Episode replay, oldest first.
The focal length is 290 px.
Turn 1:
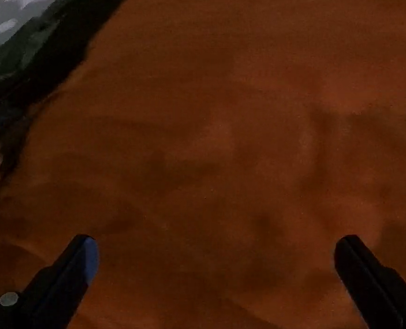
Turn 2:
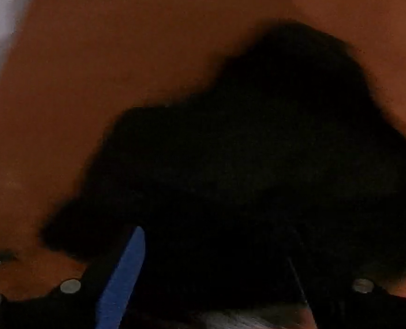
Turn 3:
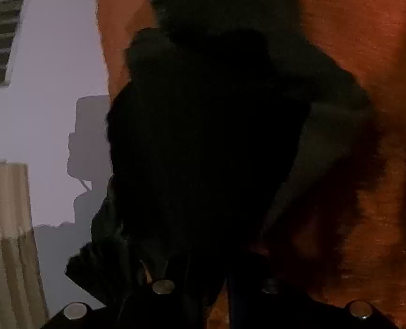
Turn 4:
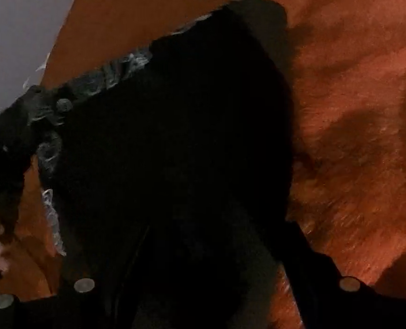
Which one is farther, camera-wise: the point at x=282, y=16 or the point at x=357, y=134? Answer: Comparing how far the point at x=282, y=16 and the point at x=357, y=134 are from the camera, the farther is the point at x=282, y=16.
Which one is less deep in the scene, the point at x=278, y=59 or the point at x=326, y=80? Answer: In this photo, of the point at x=278, y=59 and the point at x=326, y=80, the one closer to the camera is the point at x=326, y=80.
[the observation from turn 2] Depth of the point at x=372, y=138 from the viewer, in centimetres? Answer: As far as I can tell, the point at x=372, y=138 is 21.0 cm from the camera.
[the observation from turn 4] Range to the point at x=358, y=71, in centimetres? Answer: The z-distance from the camera to the point at x=358, y=71 is 11.3 cm.
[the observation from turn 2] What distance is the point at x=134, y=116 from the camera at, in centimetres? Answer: The point at x=134, y=116 has a depth from the camera of 33.9 cm.
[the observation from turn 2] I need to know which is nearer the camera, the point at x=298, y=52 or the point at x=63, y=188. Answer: Between the point at x=298, y=52 and the point at x=63, y=188, the one that comes first in depth is the point at x=298, y=52.
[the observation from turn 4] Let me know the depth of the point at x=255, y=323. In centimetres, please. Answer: From the lens, the point at x=255, y=323 is about 13.8 cm away.
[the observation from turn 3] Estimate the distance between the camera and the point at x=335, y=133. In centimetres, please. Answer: In camera coordinates, the point at x=335, y=133 has a depth of 8.3 cm.
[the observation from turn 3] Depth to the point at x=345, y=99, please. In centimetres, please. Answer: The camera depth at the point at x=345, y=99 is 8.2 cm.
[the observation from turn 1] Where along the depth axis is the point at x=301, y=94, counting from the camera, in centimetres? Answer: Seen from the camera, the point at x=301, y=94 lies at a depth of 23.6 cm.
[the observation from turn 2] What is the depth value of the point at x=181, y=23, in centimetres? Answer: Seen from the camera, the point at x=181, y=23 lies at a depth of 34.1 cm.
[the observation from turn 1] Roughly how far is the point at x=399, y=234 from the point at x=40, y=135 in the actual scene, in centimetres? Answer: Measured in 3D, the distance from the point at x=399, y=234 to the point at x=40, y=135 is 50.4 cm.
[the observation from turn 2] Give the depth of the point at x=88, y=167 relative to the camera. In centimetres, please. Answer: The depth of the point at x=88, y=167 is 35.6 cm.
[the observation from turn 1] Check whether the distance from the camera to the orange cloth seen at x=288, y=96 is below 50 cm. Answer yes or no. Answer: yes
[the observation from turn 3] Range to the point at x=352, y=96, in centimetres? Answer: The picture puts the point at x=352, y=96 at a depth of 8.2 cm.
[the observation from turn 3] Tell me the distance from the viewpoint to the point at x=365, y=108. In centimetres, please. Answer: The camera's distance to the point at x=365, y=108 comes out to 8.2 cm.
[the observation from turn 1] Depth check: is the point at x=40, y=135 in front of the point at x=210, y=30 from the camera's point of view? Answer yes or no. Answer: no
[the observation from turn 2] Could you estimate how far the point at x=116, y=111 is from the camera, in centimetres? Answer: The point at x=116, y=111 has a depth from the camera of 35.7 cm.
